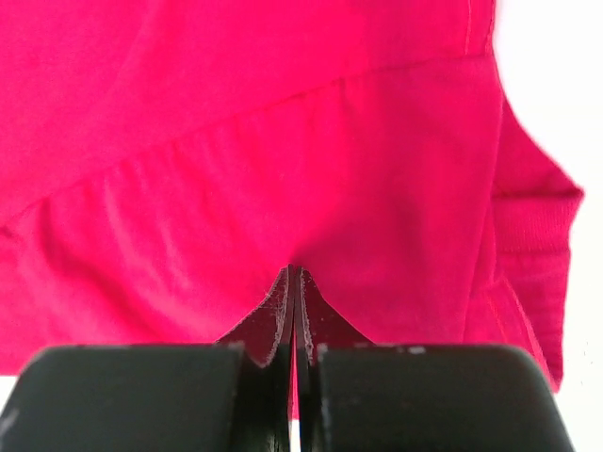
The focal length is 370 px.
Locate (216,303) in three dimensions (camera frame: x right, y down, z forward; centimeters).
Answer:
(-3.5, 3.2, 15.6)

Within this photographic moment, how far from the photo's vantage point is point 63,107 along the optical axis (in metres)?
0.15

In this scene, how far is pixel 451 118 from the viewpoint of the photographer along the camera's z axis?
0.12m

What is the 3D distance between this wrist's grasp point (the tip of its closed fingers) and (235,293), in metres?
0.03

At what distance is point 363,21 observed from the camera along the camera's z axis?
4.51 inches

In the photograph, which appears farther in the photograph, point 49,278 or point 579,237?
point 49,278

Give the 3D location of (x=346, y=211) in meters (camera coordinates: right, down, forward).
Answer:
(0.017, -0.006, 0.134)

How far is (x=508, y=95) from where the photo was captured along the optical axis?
0.12 m

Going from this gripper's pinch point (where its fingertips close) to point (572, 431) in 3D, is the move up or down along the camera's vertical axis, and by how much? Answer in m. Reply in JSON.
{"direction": "down", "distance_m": 0.068}

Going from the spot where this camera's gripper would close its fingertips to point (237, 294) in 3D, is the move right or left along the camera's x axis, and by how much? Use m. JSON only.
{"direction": "left", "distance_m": 0.024}

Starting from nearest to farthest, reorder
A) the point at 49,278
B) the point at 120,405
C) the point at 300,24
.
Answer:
1. the point at 120,405
2. the point at 300,24
3. the point at 49,278

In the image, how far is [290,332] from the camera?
0.09m

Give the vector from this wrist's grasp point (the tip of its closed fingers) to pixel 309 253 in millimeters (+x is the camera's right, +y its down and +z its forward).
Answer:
(6, -10, -8)

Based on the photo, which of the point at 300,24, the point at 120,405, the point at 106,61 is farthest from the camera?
the point at 106,61

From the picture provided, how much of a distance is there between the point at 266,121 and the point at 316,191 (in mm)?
31

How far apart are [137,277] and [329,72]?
0.386 ft

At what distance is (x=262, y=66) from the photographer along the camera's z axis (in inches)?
4.95

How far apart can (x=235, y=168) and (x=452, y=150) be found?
0.08 metres

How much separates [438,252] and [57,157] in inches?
6.22

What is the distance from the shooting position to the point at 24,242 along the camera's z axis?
172 millimetres

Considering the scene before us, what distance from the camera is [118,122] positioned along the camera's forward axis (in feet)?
0.47

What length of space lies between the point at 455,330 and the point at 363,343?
7.5 centimetres

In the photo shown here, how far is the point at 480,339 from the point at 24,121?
205mm

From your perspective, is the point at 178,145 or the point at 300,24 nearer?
the point at 300,24

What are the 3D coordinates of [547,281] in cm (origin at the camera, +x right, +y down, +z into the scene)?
(8.9, 1.9, 13.0)

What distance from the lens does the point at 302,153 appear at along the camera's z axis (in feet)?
0.43
